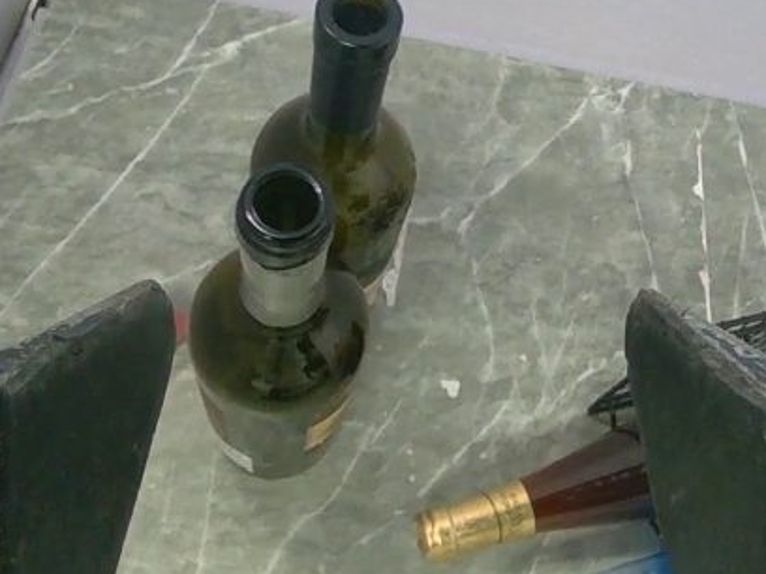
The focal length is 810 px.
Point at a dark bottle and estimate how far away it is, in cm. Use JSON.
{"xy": [280, 304], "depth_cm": 26.7}
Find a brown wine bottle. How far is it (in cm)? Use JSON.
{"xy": [582, 490], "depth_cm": 44.4}
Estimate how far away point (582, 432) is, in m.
0.52
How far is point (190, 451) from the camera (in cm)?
47.0
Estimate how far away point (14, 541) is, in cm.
9.3
